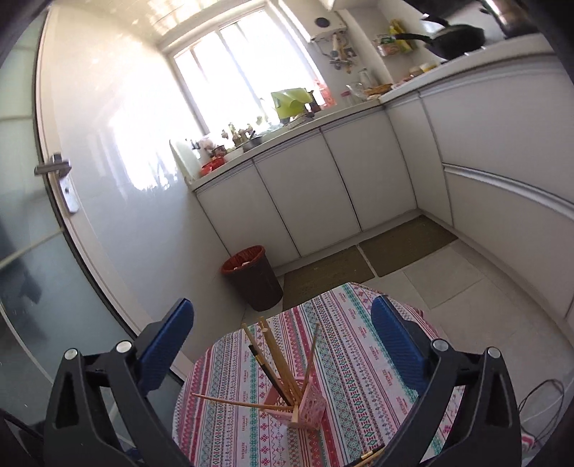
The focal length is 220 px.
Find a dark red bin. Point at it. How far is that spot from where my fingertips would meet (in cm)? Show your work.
Where the fingertips would meet: at (285, 298), depth ≈ 12.9 cm
Dark red bin: at (251, 276), depth ≈ 108.5 cm
Ahead = object depth - fingertip depth = 108.5 - 12.9 = 95.6 cm
Right of the fingertips ≈ -16.0 cm
Down from the fingertips ≈ 15.8 cm
Total distance = sqrt(ahead^2 + right^2 + down^2) = sqrt(95.6^2 + (-16.0)^2 + 15.8^2) = 98.2 cm
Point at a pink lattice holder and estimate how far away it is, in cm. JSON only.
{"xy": [305, 406], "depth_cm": 26.7}
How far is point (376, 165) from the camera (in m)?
1.105
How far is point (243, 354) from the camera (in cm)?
55.6
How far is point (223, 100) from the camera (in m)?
1.581
